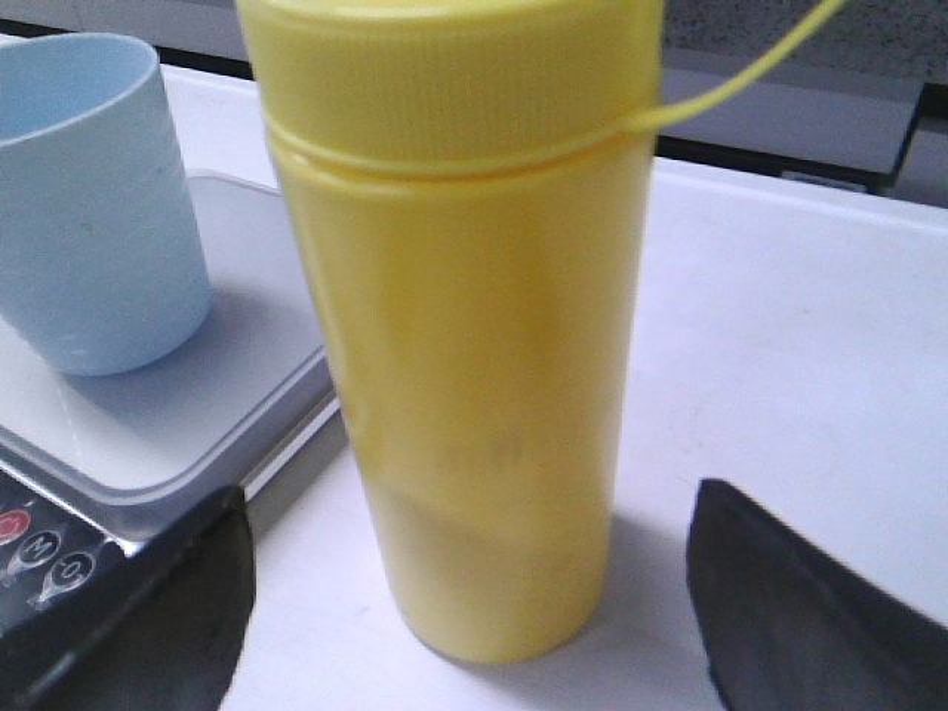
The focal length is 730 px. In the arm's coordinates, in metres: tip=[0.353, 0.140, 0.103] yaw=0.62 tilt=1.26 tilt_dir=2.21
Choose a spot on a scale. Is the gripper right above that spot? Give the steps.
Scale: pixel (107, 458)
Where the gripper would land: below the image
Gap right in the image ≈ -0.110 m
Gap up in the image ≈ 0.070 m
Image right, in the arm's axes = (cos(yaw), sin(yaw)) = (cos(0.62), sin(0.62)) = (0.814, 0.581)
Image up, in the arm's axes = (-sin(yaw), cos(yaw)) = (-0.581, 0.814)
Move = gap right * image right + gap up * image up = -0.110 * (0.814, 0.581) + 0.070 * (-0.581, 0.814) = (-0.130, -0.007) m
Goal = tip + move = (0.353, 0.140) + (-0.130, -0.007) = (0.223, 0.133) m
Length of the move = sqrt((-0.130)^2 + (-0.007)^2) = 0.130 m
Lined up (within 0.02 m)? 0.130 >= 0.02, so no
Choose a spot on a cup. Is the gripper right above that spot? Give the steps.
Cup: pixel (104, 282)
Where the gripper would land: below the image
Gap right in the image ≈ -0.105 m
Gap up in the image ≈ 0.096 m
Image right, in the arm's axes = (cos(yaw), sin(yaw)) = (cos(0.62), sin(0.62)) = (0.814, 0.581)
Image up, in the arm's axes = (-sin(yaw), cos(yaw)) = (-0.581, 0.814)
Move = gap right * image right + gap up * image up = -0.105 * (0.814, 0.581) + 0.096 * (-0.581, 0.814) = (-0.141, 0.017) m
Goal = tip + move = (0.353, 0.140) + (-0.141, 0.017) = (0.212, 0.157) m
Length of the move = sqrt((-0.141)^2 + 0.017^2) = 0.142 m
Lined up (within 0.02 m)? 0.142 >= 0.02, so no
